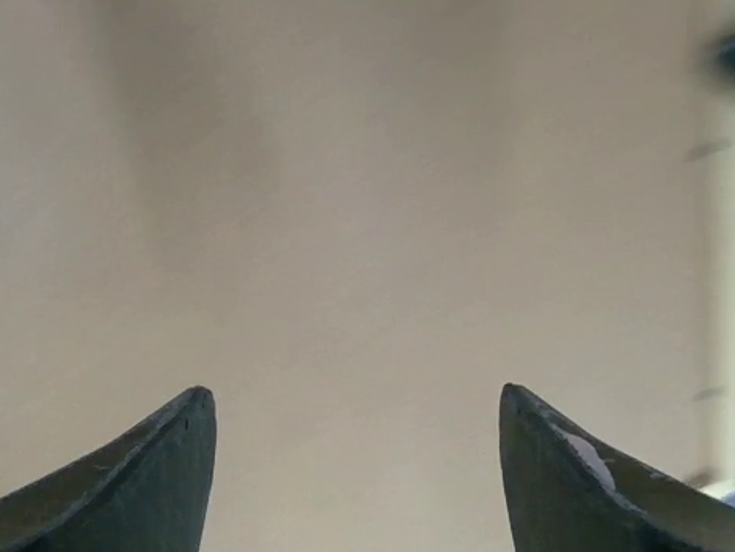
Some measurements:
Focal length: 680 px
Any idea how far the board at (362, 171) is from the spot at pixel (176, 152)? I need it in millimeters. I'd say 63 mm.
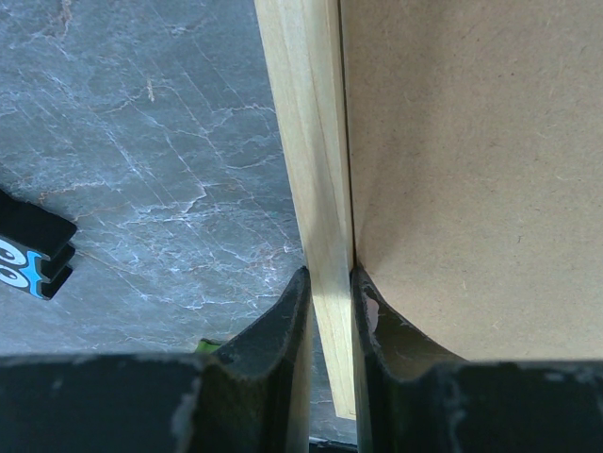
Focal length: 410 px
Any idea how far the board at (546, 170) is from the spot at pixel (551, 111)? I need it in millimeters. I'd say 18 mm.
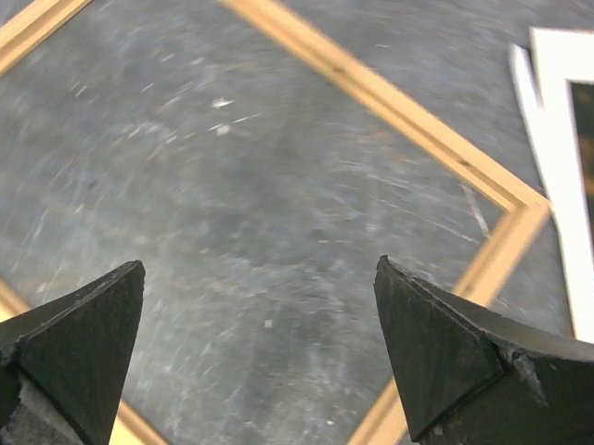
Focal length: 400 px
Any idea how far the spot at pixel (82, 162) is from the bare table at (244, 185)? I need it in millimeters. I'd say 131 mm.
